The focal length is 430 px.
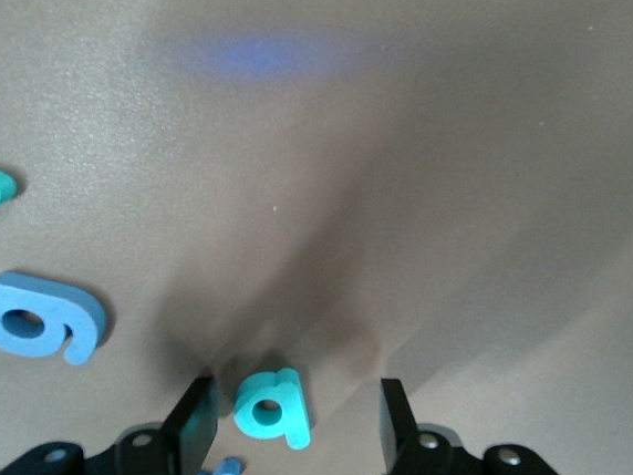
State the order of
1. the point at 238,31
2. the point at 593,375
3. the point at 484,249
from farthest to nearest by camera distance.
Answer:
the point at 593,375 → the point at 484,249 → the point at 238,31

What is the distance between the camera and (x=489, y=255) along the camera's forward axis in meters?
0.14

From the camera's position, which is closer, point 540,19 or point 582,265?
point 540,19

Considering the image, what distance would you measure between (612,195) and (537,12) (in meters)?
0.07

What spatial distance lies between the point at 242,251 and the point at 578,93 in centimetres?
11.3

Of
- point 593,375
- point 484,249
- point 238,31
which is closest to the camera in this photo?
point 238,31

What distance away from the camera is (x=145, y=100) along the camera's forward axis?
0.386 feet

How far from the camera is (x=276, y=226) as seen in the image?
13.4 cm

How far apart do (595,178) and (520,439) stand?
0.367 ft

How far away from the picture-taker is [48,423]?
5.99 inches

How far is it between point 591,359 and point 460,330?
5.9 centimetres

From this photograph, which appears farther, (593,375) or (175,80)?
(593,375)

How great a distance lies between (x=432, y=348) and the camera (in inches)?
6.11

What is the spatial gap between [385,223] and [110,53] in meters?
0.09

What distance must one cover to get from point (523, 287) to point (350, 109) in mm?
88

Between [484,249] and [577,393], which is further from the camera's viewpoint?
[577,393]

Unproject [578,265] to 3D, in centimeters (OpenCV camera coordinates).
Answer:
(9.3, 1.0, 14.8)

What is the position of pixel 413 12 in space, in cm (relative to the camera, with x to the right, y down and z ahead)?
(2.6, -6.1, 11.5)

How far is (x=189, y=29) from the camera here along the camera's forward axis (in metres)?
0.11

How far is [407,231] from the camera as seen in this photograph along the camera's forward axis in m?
0.14

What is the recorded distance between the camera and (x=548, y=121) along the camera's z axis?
0.13 m

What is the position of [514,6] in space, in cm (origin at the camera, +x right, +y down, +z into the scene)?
(5.5, -6.4, 11.7)

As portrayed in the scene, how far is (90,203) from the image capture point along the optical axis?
126mm
